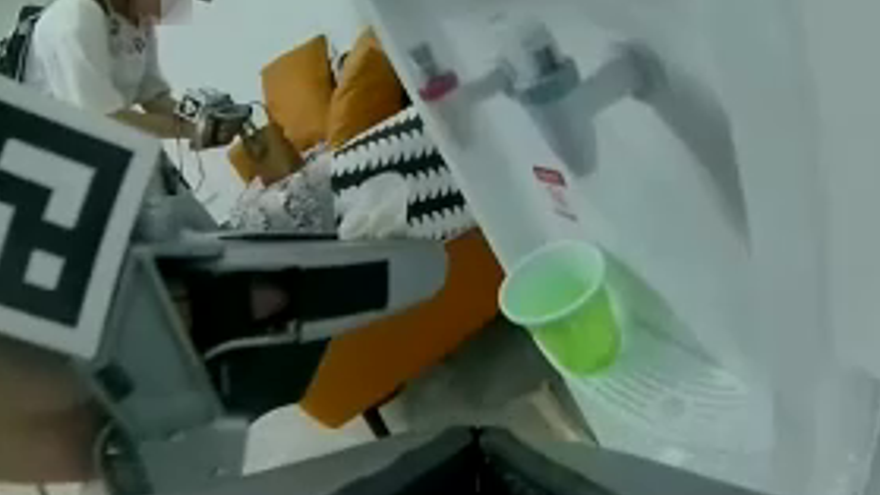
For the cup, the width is 6.6cm.
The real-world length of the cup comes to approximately 9.6cm.
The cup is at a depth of 29.2cm.
